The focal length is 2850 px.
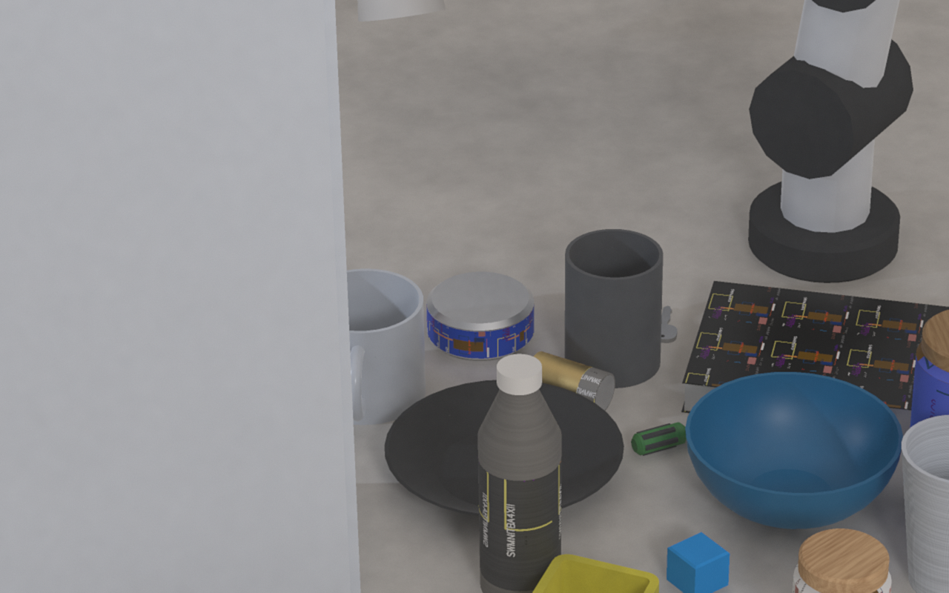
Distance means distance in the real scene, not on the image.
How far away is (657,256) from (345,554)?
0.398 m

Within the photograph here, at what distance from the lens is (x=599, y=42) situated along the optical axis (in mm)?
2690

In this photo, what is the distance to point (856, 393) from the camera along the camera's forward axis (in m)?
2.085

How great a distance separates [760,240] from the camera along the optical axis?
2.333m

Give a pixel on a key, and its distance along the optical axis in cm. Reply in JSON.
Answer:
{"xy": [666, 328], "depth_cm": 225.8}

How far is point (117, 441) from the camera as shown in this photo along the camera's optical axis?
185.9cm

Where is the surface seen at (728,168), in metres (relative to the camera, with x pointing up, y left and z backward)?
(0.112, -0.221, -2.482)

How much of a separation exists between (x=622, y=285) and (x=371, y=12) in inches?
17.67

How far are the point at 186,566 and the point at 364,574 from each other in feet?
0.467

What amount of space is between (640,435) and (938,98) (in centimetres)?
63.0

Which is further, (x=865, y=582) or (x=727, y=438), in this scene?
(x=727, y=438)

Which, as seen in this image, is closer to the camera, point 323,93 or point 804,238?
point 323,93

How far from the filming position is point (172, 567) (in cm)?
191.7

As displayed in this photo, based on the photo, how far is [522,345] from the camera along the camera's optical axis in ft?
7.328

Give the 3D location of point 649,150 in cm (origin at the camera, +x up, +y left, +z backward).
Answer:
(12.9, -15.5, -251.2)

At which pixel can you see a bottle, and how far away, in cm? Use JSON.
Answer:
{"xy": [518, 481], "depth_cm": 190.7}

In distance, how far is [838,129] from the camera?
7.352 ft

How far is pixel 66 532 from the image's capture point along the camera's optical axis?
1.893 meters

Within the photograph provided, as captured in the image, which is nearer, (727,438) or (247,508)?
(247,508)
